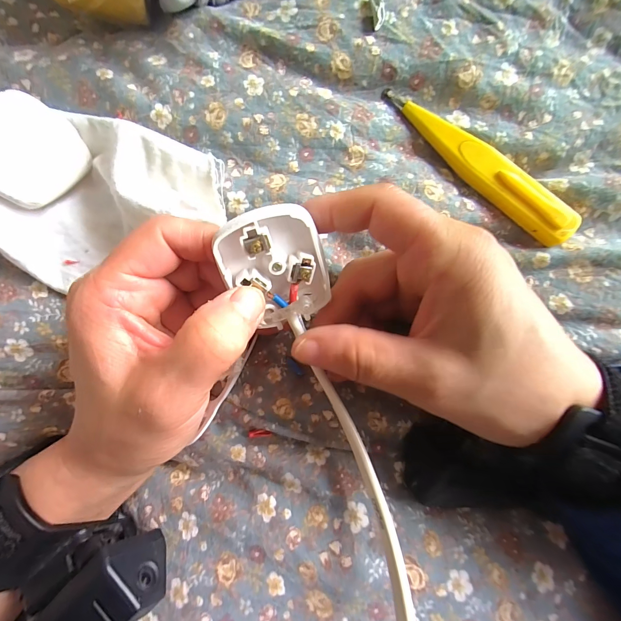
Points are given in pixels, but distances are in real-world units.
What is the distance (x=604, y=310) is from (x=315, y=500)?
179 mm

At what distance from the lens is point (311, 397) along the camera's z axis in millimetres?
162

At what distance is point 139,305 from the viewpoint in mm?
126

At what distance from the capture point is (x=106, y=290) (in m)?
0.117

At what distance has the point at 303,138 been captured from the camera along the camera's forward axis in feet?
0.547

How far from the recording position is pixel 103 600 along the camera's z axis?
0.423ft

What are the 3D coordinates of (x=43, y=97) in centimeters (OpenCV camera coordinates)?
(-15.0, -12.0, 17.0)

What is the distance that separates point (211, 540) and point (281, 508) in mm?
41

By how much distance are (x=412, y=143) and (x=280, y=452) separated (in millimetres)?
186

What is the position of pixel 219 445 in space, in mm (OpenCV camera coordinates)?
(-49, 73, 163)

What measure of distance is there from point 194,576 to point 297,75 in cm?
27.3

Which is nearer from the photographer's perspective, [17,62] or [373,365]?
[373,365]

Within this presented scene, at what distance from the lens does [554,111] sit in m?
0.165

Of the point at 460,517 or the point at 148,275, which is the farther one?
the point at 460,517

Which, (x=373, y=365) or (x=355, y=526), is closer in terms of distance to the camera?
(x=373, y=365)

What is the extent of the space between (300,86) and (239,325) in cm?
14.2

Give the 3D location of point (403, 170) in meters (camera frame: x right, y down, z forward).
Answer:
(0.051, -0.077, 0.166)

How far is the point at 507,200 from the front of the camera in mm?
162

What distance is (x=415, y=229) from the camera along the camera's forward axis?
112 millimetres

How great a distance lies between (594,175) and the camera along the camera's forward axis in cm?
16.2

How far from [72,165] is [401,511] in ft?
0.833
